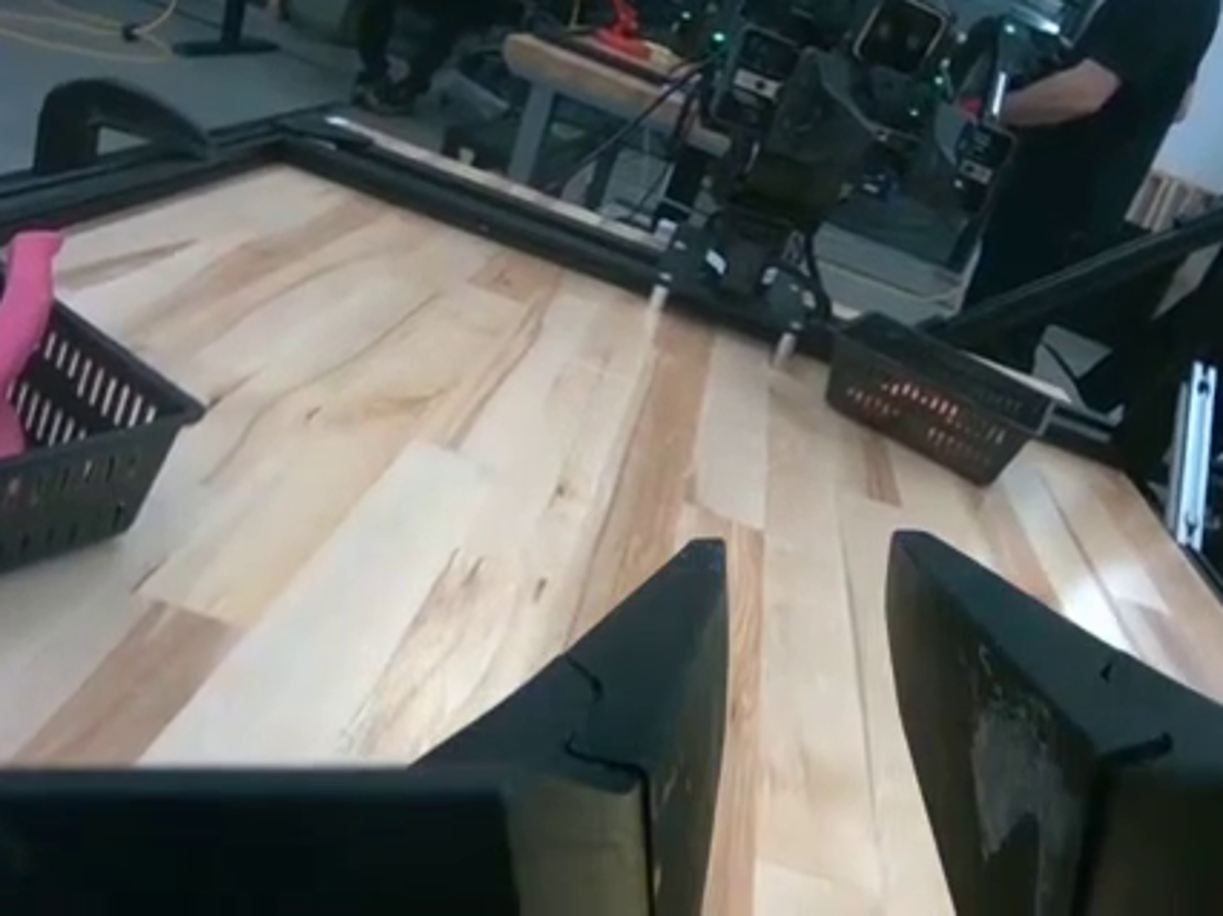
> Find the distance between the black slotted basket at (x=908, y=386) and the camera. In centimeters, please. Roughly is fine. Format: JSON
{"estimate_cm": 63}
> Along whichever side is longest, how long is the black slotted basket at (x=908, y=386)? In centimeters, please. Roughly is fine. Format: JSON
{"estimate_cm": 14}
